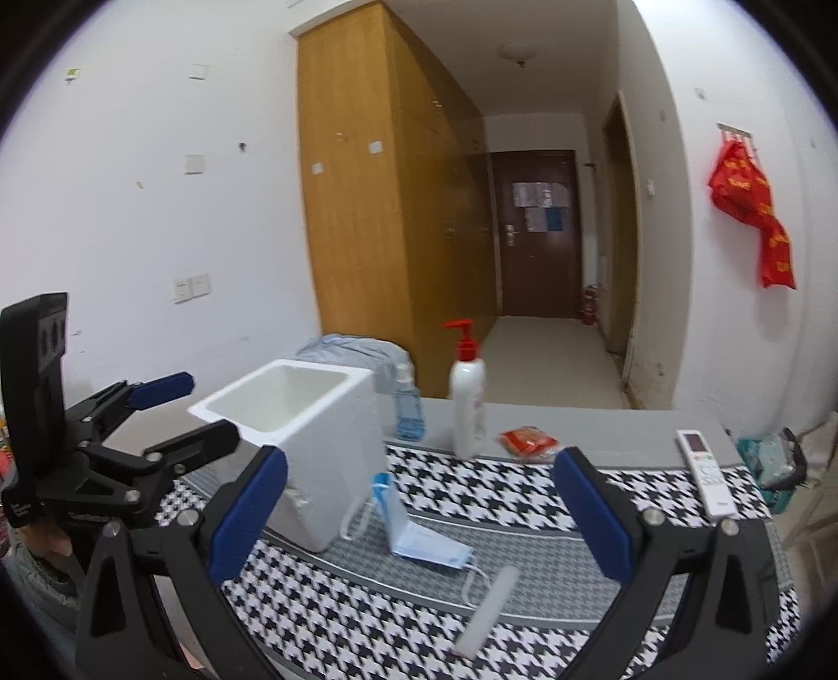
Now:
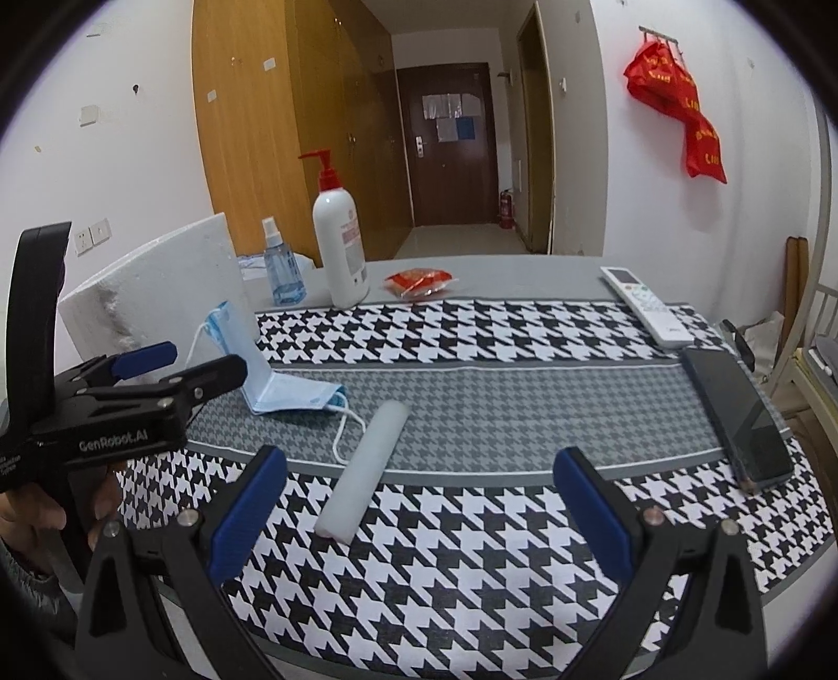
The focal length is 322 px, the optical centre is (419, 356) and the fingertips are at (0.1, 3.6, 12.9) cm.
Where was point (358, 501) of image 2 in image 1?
[481, 634]
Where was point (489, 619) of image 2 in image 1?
out of view
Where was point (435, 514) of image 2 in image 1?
[530, 644]
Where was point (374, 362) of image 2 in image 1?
[493, 523]
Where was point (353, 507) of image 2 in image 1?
[478, 637]
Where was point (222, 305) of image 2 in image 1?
[385, 480]
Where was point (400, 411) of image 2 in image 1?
[515, 574]
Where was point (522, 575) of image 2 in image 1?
out of view
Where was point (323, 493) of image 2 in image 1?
[454, 625]
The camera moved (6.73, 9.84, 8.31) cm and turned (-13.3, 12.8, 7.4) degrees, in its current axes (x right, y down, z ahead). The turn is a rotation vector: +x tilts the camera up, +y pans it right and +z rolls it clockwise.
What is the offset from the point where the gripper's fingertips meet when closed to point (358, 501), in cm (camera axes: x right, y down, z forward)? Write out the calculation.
Match in image 1: (481, 634)
Lens distortion: too large to triangulate
Depth by eye ≈ 16.9 cm
Right of the camera ≈ -3.5 cm
Down from the camera ≈ 8.3 cm
Offset = (right, down, depth) - fingertips = (-3.5, 8.3, 16.9) - (0.1, 3.6, 12.9) = (-3.6, 4.7, 4.0) cm
Is that point where the fingertips would close? no
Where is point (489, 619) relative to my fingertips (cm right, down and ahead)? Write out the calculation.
Match in image 1: out of view, so can't triangulate
Depth by eye ≈ 11.3 cm
Right of the camera ≈ 3.4 cm
Down from the camera ≈ 12.7 cm
Offset = (right, down, depth) - fingertips = (3.4, 12.7, 11.3) - (0.1, 3.6, 12.9) = (3.3, 9.1, -1.6) cm
Is that point where the fingertips would close? no
